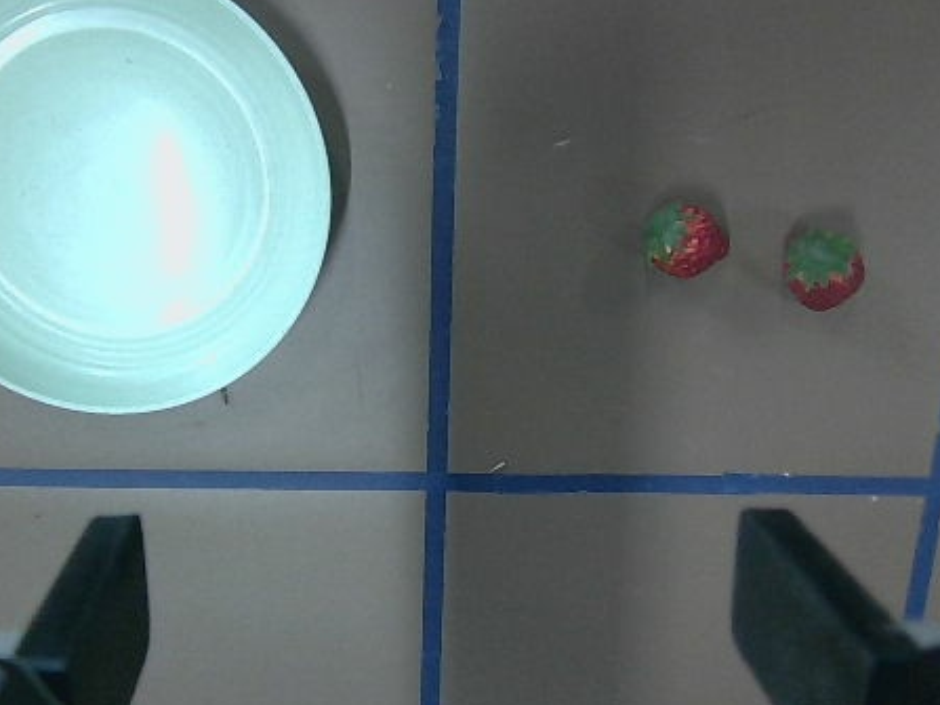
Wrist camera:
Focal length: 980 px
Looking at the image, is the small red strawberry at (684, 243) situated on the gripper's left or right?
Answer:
right
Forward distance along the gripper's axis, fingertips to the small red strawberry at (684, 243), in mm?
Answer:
261
